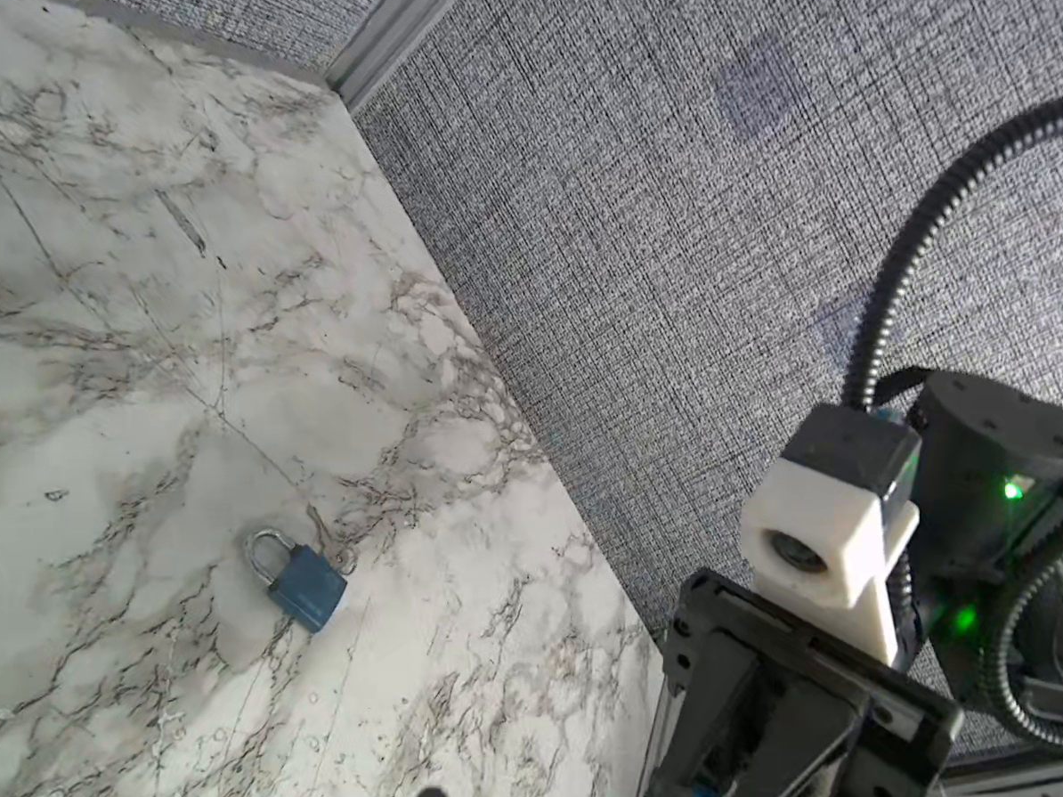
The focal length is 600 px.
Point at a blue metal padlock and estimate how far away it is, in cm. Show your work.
Pixel: (310, 584)
Opposite edges: (248, 537), (334, 609)
Apparent size = √((334 - 248)² + (609 - 537)²) = 112 px
True size ≈ 6.2 cm
Distance = focal length × true size / apparent size = 600 × 6.2 / 112 = 33.2 cm
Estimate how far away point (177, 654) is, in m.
0.285
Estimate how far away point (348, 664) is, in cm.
35.9
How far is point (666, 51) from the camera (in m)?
0.583
